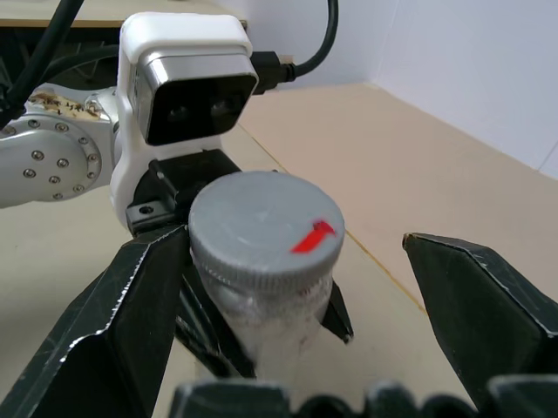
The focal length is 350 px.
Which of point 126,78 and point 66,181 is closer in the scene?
point 126,78

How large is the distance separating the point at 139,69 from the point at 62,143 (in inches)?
3.49

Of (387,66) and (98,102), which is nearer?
(98,102)

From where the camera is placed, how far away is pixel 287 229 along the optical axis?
0.10 m

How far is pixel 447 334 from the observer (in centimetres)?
8.1

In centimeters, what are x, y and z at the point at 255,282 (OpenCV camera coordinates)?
(-0.5, 1.9, 8.7)

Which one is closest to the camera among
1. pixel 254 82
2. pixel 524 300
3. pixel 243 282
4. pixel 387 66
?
pixel 524 300

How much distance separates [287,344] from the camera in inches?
4.22

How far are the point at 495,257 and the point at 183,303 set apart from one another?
8.9cm

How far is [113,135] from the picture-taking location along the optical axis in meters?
0.18

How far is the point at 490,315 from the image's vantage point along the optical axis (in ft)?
0.22

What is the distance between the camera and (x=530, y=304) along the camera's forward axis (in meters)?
0.06

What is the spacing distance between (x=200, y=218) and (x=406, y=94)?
71.8 centimetres

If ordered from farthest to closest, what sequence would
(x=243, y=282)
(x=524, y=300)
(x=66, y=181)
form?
(x=66, y=181) > (x=243, y=282) > (x=524, y=300)

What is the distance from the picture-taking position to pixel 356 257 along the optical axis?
337mm

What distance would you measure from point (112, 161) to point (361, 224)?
0.26 metres

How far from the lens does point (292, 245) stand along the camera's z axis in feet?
0.30

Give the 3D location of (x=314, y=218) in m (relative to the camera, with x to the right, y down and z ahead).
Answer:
(0.012, 0.003, 0.102)

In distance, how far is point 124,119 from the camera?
0.14 meters

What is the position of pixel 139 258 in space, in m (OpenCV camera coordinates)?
(-0.028, 0.010, 0.071)

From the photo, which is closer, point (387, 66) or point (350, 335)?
point (350, 335)

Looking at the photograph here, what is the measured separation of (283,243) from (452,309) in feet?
0.14

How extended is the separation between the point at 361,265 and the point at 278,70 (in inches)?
8.98
